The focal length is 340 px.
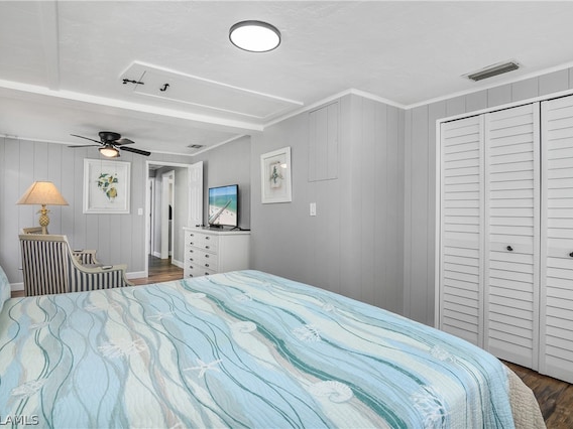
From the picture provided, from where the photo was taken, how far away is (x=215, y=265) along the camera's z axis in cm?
426

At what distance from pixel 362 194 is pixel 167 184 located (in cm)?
630

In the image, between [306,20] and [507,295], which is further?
[507,295]

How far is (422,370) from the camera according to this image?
3.38ft

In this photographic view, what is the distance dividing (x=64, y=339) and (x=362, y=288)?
2.43 m

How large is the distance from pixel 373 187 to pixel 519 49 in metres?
1.47

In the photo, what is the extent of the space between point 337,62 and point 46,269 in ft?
9.83

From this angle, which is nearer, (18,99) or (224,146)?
(18,99)

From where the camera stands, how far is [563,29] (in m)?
2.00

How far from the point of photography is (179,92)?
3056 mm

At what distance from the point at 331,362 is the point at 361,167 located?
226 centimetres

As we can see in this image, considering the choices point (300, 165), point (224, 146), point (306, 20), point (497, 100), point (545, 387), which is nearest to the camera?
point (306, 20)

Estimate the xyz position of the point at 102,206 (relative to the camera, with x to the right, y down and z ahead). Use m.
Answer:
(-3.09, -0.13, 5.66)

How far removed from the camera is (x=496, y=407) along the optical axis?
3.52 ft

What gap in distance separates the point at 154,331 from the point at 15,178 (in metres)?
5.15

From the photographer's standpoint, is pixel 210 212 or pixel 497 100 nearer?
pixel 497 100

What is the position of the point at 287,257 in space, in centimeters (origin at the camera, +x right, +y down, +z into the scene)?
(1, 48, 373)

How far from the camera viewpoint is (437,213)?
320cm

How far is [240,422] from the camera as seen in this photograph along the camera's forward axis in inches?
31.0

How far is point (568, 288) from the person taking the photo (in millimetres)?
2421

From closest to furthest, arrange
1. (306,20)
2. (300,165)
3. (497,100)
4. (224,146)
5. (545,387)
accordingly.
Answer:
(306,20)
(545,387)
(497,100)
(300,165)
(224,146)

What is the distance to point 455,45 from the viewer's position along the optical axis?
2206 mm

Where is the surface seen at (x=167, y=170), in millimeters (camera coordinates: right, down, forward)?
(-2773, -1028, 7869)
